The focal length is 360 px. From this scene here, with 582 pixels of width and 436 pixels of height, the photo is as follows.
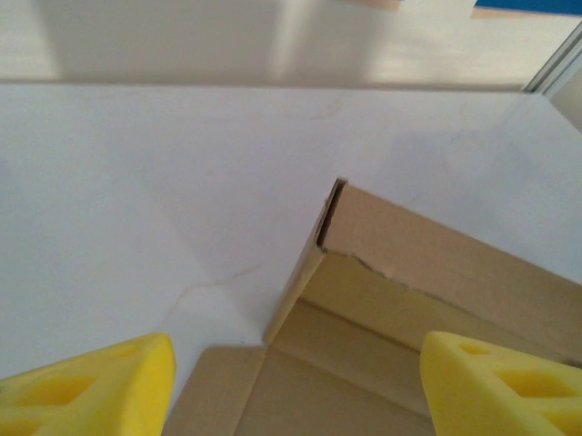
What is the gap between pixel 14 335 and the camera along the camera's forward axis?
0.869 feet

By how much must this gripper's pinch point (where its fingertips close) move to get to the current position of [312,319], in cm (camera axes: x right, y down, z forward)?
(1.7, 5.6, 22.7)

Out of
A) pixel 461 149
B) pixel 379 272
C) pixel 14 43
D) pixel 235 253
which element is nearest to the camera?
pixel 379 272

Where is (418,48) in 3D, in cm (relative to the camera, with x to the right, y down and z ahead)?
(20.0, -26.5, 55.7)

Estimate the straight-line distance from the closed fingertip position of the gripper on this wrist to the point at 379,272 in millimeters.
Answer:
98

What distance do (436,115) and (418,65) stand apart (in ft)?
0.305

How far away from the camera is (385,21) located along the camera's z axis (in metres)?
0.501

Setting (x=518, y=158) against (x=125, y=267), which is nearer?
(x=125, y=267)

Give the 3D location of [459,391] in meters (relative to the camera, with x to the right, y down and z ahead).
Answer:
(0.035, 0.036, 0.074)

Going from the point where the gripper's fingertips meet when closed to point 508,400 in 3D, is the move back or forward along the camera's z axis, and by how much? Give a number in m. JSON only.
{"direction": "back", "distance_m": 0.034}

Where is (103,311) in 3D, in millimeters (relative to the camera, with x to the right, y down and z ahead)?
(-153, 76, 288)

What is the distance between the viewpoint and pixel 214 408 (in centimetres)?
26.3

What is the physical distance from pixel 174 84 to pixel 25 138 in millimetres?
189

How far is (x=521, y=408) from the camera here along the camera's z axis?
0.188ft

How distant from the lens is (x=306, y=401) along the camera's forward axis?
28.0 cm

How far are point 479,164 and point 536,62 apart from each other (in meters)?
0.329

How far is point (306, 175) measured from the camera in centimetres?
42.6

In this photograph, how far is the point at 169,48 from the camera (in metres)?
0.440

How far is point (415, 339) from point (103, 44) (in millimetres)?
459

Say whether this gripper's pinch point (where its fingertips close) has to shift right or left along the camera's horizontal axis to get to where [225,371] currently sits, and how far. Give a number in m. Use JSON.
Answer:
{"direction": "left", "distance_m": 0.054}

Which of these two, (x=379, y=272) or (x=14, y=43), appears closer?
(x=379, y=272)

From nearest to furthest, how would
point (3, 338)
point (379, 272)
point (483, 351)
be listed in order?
point (483, 351) → point (379, 272) → point (3, 338)

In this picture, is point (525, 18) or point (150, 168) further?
point (525, 18)

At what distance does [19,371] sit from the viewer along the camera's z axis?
25.2cm

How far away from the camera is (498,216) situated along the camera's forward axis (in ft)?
1.497

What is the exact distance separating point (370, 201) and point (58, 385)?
0.549 feet

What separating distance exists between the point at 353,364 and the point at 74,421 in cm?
27.9
